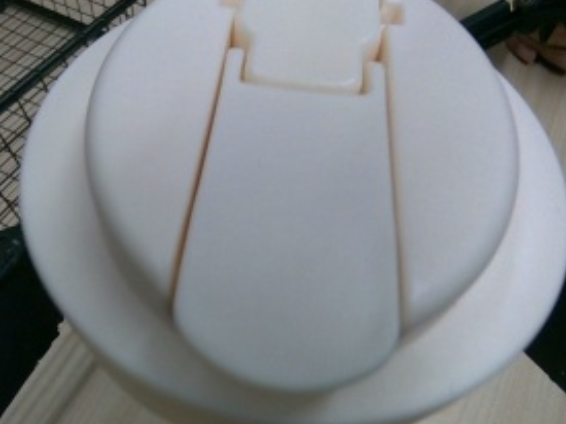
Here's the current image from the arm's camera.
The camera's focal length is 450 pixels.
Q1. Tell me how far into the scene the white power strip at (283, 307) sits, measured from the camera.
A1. I can't see the white power strip here.

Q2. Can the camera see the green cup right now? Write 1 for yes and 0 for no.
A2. 0

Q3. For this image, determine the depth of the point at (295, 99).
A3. 6.2 cm

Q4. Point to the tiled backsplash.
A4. No tiled backsplash in view, so I can't say.

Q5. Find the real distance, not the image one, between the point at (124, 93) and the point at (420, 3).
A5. 4.9 cm

